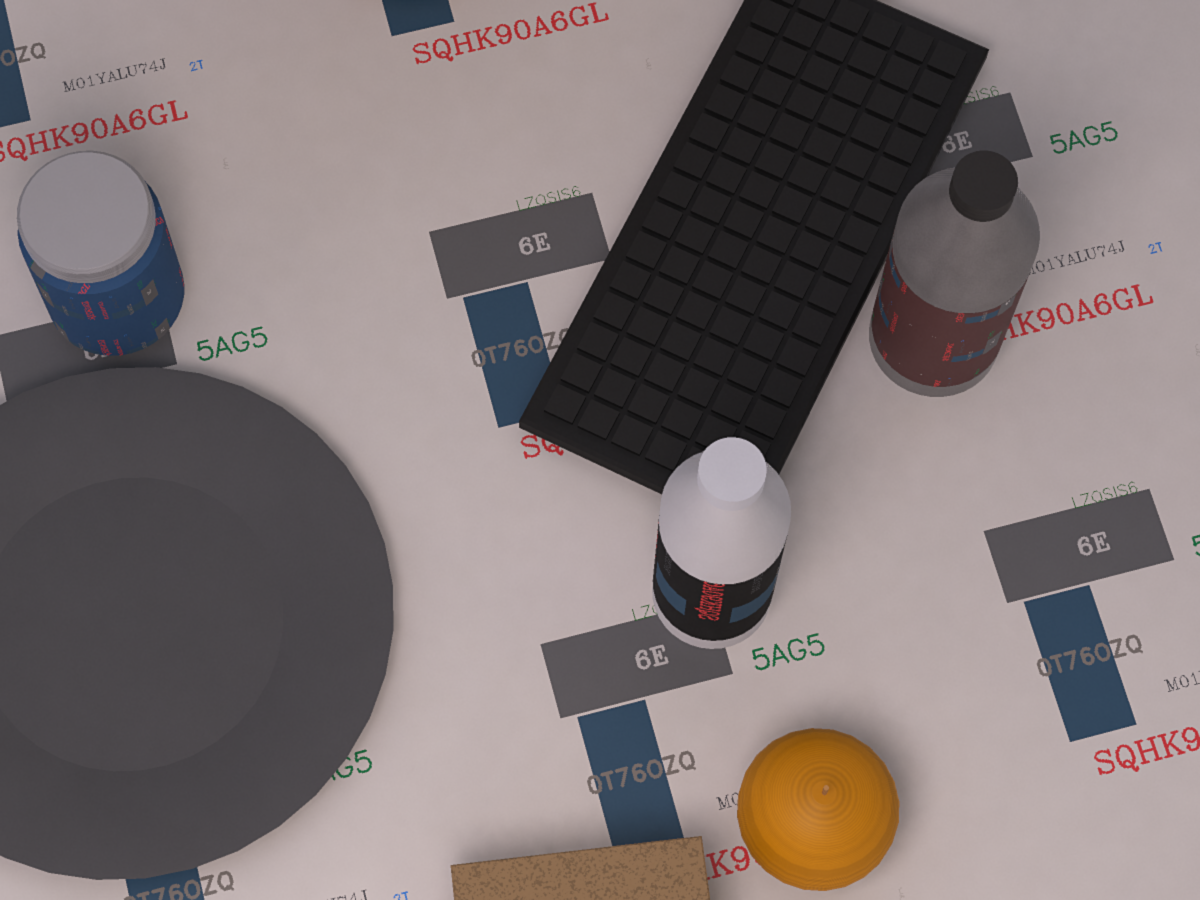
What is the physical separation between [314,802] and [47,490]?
21.1 cm

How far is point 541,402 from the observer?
56.79 inches

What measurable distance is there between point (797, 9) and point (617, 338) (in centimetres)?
21.4

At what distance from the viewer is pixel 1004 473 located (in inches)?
56.98

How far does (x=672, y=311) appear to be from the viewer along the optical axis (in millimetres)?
1458

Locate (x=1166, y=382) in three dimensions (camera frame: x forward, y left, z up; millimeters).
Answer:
(1465, -293, 35)

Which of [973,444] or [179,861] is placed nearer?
[179,861]

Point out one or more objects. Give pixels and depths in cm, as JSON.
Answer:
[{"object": "keyboard", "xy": [755, 237], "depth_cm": 147.4}, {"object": "plate", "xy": [175, 621], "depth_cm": 141.2}]

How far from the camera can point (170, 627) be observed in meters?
1.411

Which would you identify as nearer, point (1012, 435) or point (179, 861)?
point (179, 861)

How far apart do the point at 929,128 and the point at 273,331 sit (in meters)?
0.361

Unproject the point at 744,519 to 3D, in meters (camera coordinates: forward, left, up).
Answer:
(1.269, -0.065, -0.031)

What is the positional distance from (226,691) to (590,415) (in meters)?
0.229

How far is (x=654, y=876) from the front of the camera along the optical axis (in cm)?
132.2

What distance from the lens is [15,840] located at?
1.364m

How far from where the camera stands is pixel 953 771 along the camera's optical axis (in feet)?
4.577

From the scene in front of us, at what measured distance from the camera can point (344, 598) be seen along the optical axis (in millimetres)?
1409
